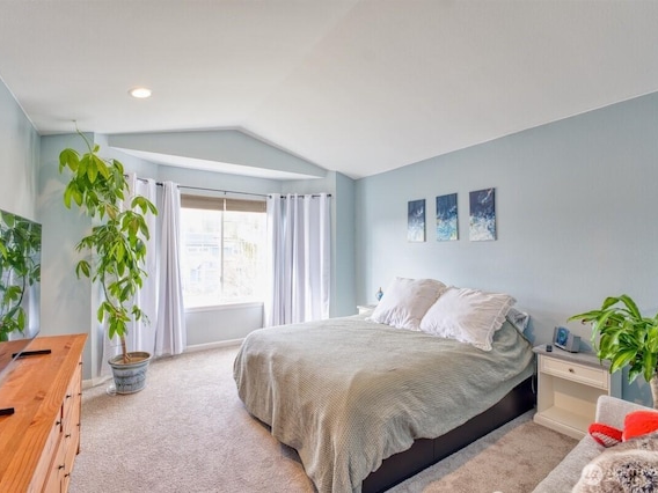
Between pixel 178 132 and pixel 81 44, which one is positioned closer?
pixel 81 44

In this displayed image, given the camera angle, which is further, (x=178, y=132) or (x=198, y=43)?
(x=178, y=132)

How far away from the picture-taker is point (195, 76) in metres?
2.30

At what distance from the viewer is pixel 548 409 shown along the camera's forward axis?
8.37 ft

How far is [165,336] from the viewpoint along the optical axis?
382 cm

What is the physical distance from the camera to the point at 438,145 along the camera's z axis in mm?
3360

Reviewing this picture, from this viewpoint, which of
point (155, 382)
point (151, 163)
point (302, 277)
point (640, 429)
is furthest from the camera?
point (302, 277)

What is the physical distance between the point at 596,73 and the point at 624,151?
1.98 feet

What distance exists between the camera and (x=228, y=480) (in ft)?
6.05

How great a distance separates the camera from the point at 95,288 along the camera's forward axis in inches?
121

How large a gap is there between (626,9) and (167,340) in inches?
182

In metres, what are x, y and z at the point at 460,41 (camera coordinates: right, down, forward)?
(0.80, -1.25, 2.05)

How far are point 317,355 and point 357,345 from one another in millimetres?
349

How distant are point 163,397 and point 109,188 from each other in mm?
1874

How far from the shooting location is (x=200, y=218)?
426 cm

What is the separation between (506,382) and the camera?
2.40 m

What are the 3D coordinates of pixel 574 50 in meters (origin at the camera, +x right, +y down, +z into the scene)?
(1.42, -1.14, 1.98)

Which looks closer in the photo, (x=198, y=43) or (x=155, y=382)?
(x=198, y=43)

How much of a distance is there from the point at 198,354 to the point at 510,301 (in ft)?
11.2

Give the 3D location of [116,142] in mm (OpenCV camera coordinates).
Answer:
(-2111, -1027, 3229)

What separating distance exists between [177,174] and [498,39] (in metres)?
3.56

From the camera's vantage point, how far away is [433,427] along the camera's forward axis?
188cm

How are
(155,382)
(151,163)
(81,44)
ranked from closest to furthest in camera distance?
(81,44) → (155,382) → (151,163)
